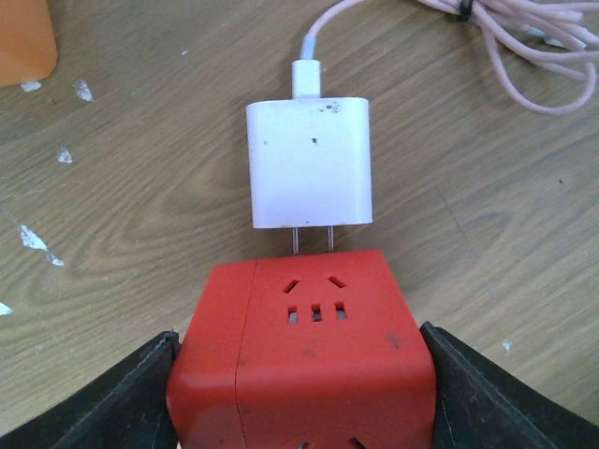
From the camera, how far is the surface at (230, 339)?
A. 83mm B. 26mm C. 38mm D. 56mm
A. 83mm
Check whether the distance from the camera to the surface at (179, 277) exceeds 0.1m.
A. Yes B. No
A. Yes
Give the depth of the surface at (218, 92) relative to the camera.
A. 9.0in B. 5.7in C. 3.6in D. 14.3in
B. 5.7in
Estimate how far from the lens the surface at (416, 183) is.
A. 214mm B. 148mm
B. 148mm
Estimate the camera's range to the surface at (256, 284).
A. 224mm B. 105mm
B. 105mm
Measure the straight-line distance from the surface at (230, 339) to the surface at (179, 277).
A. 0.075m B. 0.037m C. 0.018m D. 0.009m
A. 0.075m
